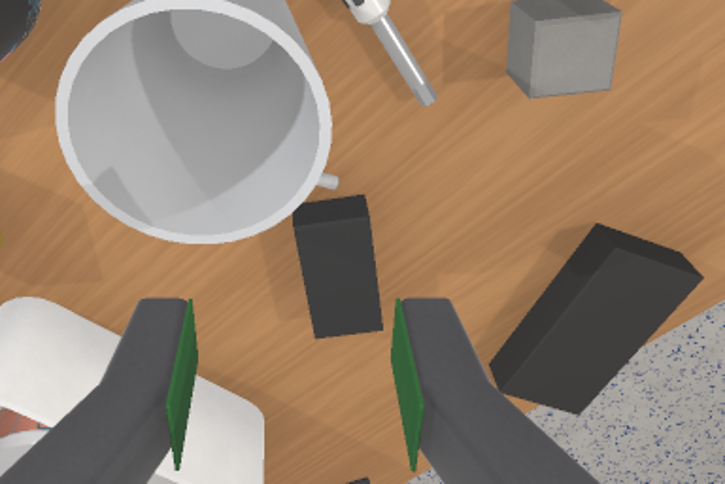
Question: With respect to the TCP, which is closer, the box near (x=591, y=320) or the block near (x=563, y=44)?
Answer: The block.

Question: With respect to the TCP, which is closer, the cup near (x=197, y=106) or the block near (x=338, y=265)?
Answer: The cup.

